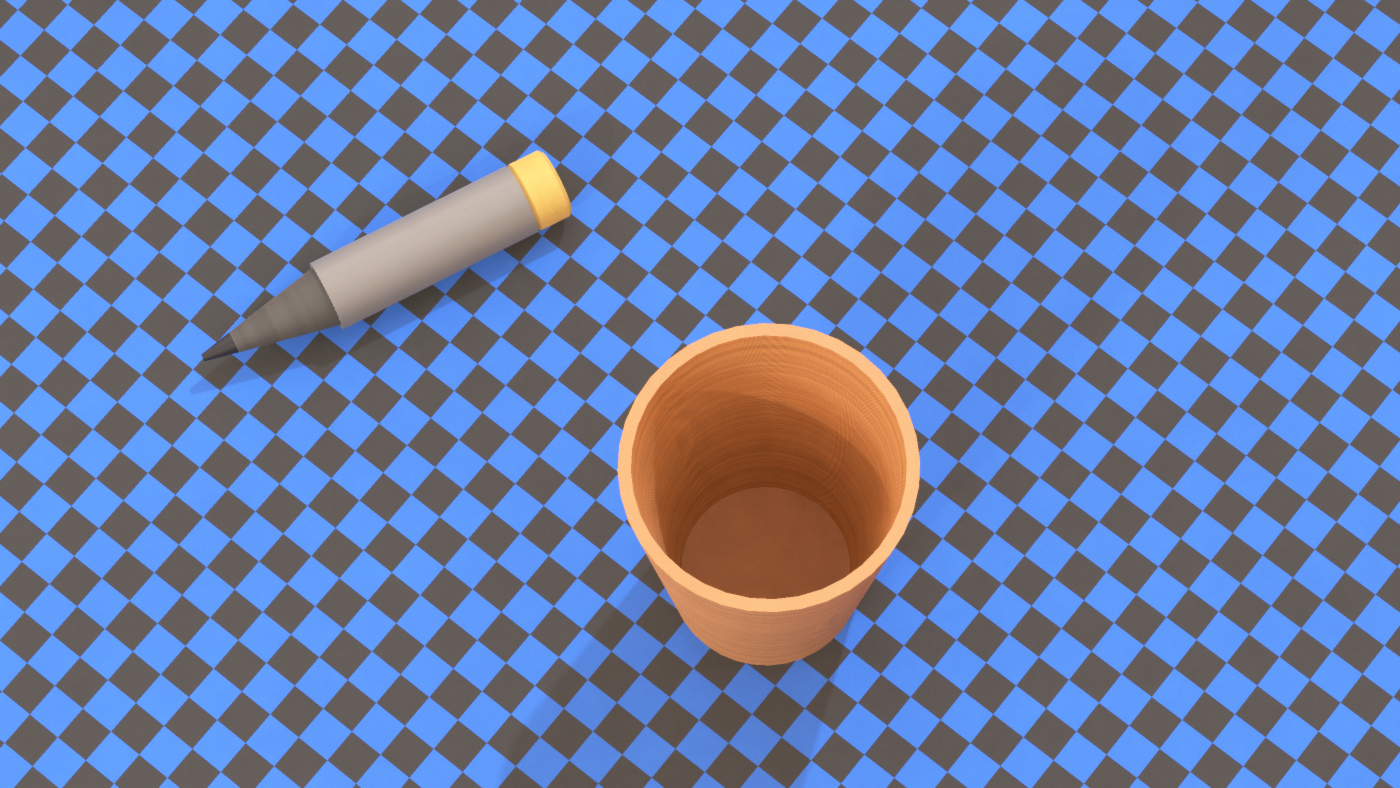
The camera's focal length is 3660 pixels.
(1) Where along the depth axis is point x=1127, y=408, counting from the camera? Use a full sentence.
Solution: Measured from the camera, point x=1127, y=408 is 92.6 cm away.
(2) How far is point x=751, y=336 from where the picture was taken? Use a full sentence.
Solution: Point x=751, y=336 sits 83.8 cm from the camera.
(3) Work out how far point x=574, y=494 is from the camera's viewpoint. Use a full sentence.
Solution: The depth of point x=574, y=494 is 92.0 cm.
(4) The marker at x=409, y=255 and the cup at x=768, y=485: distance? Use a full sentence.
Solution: The vector from the marker at x=409, y=255 to the cup at x=768, y=485 has a length of 10.7 cm.
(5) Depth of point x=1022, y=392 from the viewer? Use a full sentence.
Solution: The estimated depth of point x=1022, y=392 from the camera is 92.7 cm.
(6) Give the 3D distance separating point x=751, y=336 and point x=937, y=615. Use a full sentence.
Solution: The distance of point x=751, y=336 from point x=937, y=615 is about 11.0 cm.
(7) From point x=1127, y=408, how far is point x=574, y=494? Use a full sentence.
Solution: The estimated distance from point x=574, y=494 to point x=1127, y=408 is 14.2 cm.
